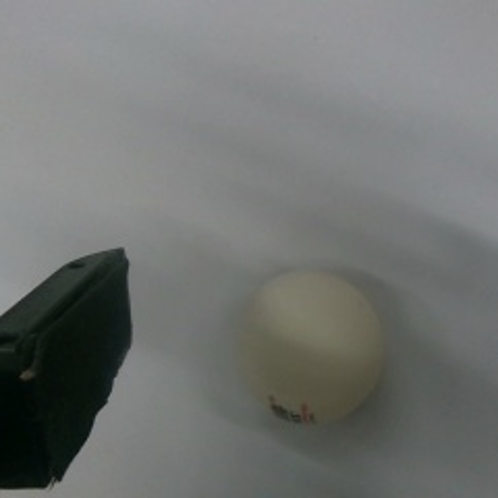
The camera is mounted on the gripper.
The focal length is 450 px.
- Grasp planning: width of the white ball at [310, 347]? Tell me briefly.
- A grasp on the white ball at [310, 347] requires a jaw opening of about 3.7 cm.
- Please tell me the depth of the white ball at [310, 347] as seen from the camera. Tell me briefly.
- In camera coordinates, the white ball at [310, 347] has a depth of 10.8 cm.
